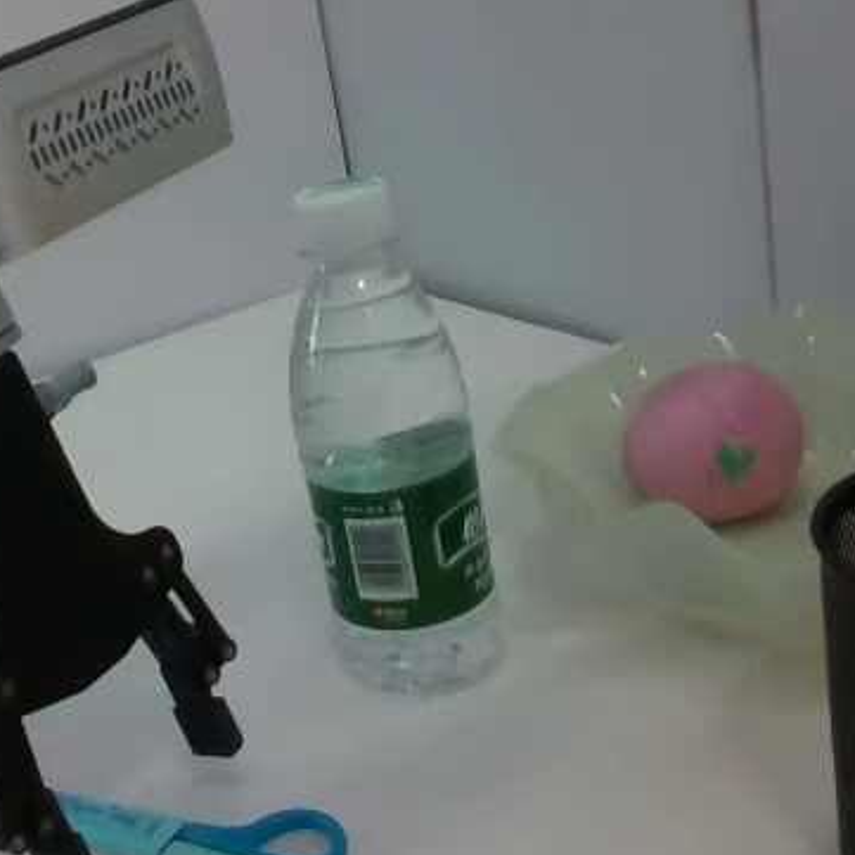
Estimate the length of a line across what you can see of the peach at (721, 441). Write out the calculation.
Physical size ≈ 6.3 cm
Opposite edges: (640, 407), (797, 473)
Apparent size = √((797 - 640)² + (473 - 407)²) = 170 px
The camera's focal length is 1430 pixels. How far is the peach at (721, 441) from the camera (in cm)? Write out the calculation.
Distance = focal length × physical size / apparent size = 1430 × 6.3 / 170 = 53.0 cm
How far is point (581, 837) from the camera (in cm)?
41.9
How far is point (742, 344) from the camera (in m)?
0.617
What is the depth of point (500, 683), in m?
0.504
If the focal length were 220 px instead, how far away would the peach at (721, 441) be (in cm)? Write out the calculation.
Distance = focal length × physical size / apparent size = 220 × 6.3 / 170 = 8.2 cm
